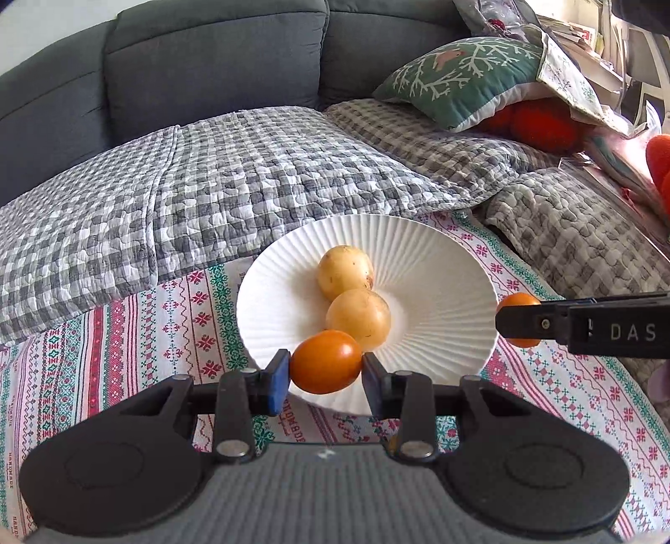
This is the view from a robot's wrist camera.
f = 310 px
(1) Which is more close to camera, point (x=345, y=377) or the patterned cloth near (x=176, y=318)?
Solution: point (x=345, y=377)
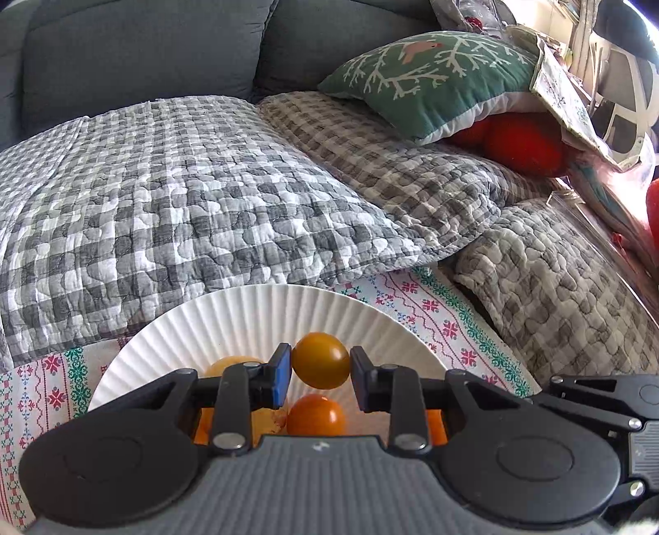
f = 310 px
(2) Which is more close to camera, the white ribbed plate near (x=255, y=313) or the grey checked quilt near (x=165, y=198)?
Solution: the white ribbed plate
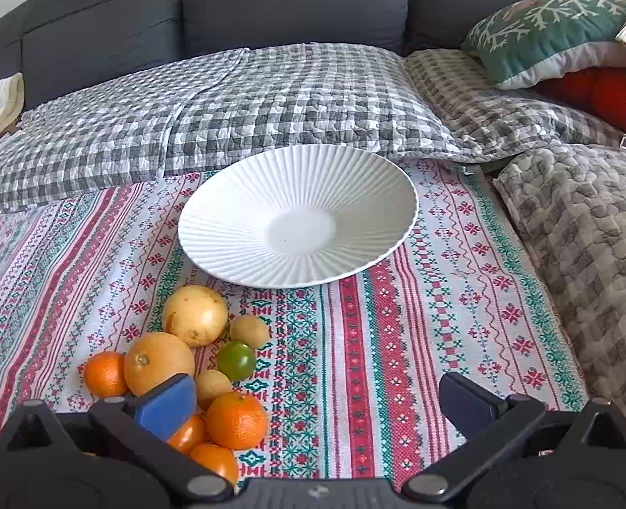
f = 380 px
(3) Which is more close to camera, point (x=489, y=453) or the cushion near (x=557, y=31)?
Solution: point (x=489, y=453)
